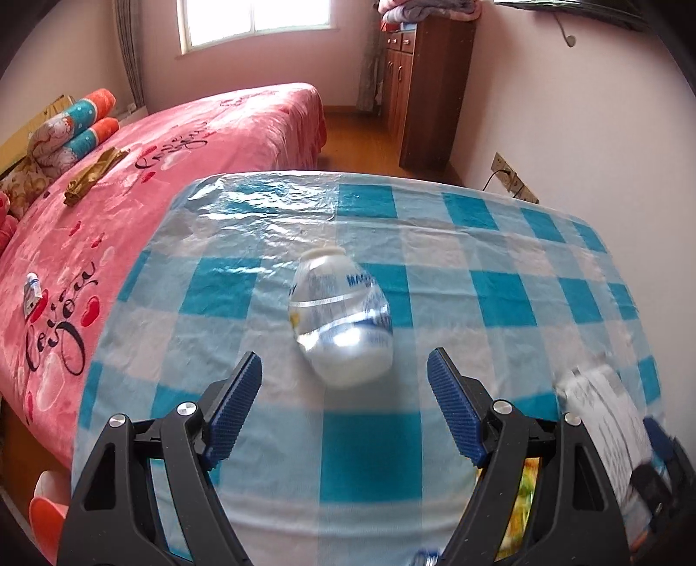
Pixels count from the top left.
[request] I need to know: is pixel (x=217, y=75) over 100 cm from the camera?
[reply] Yep.
